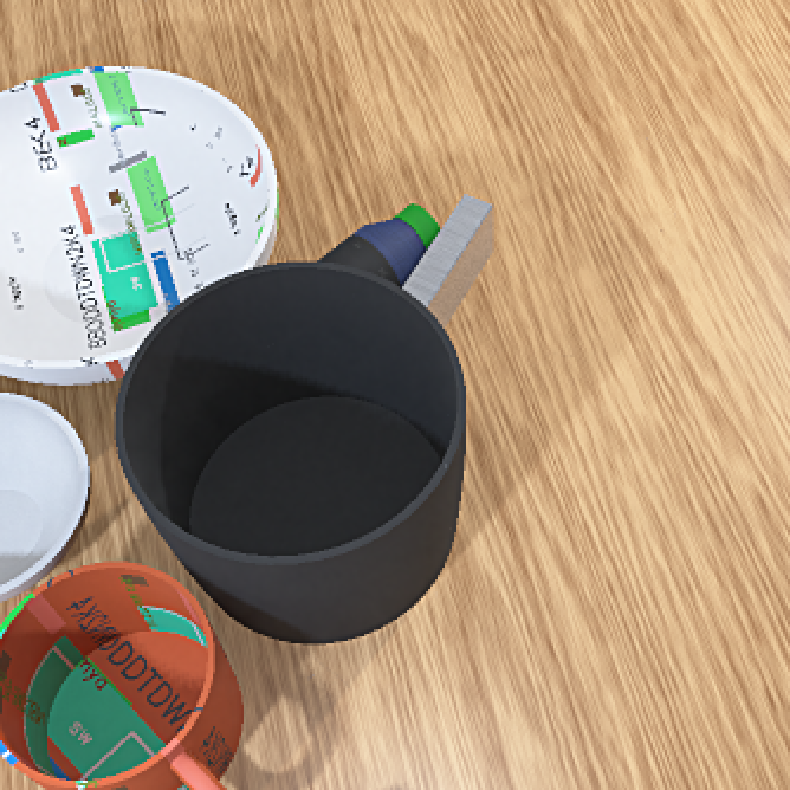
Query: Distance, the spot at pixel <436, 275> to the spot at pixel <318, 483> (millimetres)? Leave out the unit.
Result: 122
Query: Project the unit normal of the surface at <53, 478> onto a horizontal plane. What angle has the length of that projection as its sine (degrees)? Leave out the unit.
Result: 42
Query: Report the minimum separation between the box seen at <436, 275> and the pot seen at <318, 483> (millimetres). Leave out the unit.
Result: 29
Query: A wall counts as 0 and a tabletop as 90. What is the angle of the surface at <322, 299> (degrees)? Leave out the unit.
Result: 2
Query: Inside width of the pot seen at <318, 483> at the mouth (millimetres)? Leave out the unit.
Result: 140
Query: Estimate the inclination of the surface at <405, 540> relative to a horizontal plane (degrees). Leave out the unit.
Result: 89
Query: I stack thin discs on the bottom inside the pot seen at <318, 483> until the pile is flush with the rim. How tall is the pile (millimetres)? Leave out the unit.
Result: 104
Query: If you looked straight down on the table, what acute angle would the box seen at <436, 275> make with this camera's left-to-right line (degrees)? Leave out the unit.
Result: 61
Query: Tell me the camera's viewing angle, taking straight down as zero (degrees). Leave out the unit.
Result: 31
